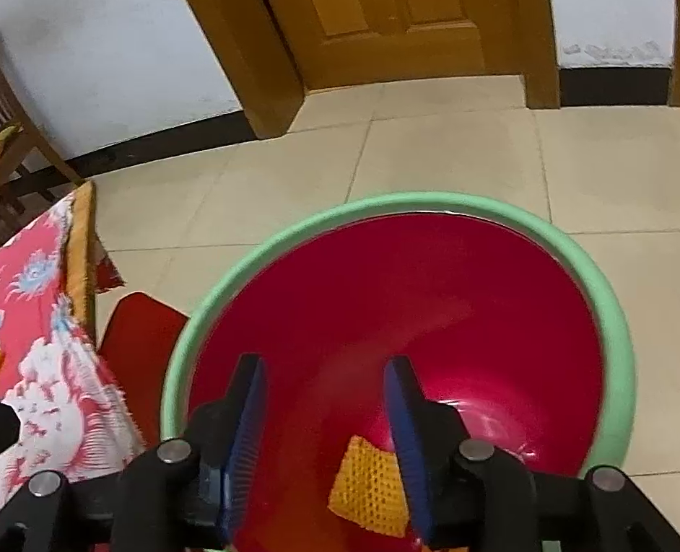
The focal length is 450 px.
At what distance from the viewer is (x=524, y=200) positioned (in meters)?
0.94

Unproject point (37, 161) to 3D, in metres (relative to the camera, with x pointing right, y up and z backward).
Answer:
(-1.496, 0.552, -1.777)

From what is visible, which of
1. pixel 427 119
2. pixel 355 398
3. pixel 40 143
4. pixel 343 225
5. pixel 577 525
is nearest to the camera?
pixel 577 525

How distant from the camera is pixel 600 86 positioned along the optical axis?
990 mm

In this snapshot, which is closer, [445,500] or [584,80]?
[445,500]

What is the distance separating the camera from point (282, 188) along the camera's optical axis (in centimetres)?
124.9

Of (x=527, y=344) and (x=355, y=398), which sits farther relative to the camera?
(x=355, y=398)

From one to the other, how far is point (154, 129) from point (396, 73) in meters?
0.93

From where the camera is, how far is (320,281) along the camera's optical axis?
1.015 feet

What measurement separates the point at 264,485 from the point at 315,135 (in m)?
1.24

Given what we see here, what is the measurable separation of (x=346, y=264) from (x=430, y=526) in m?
0.24

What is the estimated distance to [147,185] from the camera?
1.56 metres

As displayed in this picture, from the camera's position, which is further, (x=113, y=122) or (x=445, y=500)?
(x=113, y=122)

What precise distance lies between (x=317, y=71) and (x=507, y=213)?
1.44m

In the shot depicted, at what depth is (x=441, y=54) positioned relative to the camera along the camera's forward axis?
1.28 metres

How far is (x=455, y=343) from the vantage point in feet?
1.18

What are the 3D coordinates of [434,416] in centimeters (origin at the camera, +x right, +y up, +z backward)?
(2.1, -3.1, -9.4)

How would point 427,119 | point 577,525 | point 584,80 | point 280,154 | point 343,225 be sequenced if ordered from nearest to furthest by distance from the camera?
point 577,525, point 343,225, point 584,80, point 427,119, point 280,154

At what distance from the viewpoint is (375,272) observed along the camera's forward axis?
1.021ft

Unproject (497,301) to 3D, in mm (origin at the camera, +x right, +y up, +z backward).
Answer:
(107, -18, -291)

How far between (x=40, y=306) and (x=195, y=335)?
0.562 feet

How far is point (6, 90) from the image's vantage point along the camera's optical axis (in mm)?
1298

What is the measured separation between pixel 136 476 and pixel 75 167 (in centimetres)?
220.1
